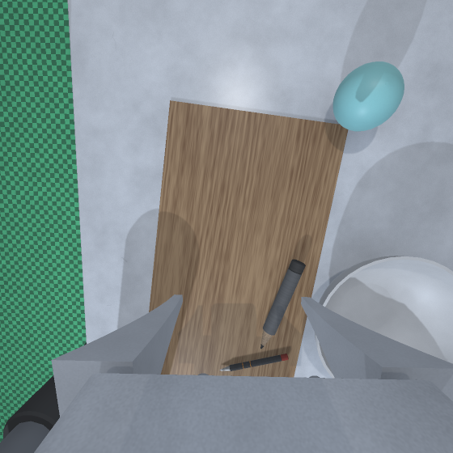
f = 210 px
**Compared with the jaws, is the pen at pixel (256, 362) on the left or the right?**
Right

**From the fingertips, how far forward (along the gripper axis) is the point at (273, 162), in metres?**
0.116 m

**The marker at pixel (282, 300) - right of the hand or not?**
Yep

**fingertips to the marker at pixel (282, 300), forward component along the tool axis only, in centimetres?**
9.4 cm

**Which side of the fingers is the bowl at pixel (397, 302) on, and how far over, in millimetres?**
Right by 194 mm

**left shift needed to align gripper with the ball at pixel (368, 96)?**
Nope

